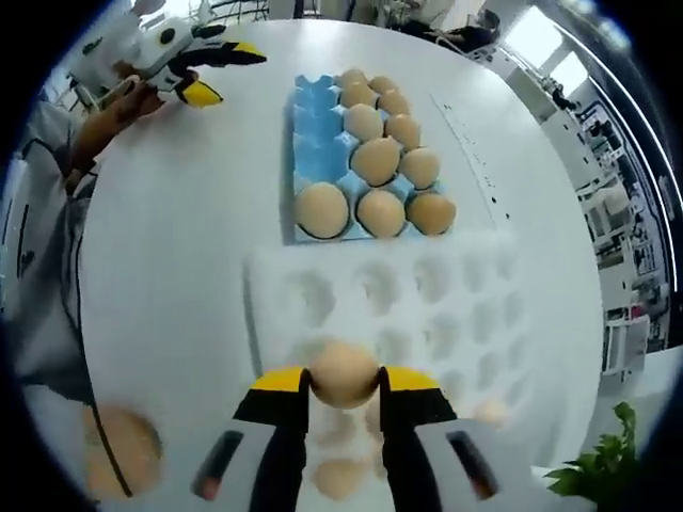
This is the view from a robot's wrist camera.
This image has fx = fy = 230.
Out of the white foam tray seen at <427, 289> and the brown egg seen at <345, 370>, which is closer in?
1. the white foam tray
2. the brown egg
2
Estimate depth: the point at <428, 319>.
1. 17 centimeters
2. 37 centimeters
1
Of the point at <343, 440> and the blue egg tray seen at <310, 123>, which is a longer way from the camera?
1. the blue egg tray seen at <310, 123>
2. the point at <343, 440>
1
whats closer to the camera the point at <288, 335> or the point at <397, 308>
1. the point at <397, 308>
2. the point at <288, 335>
2
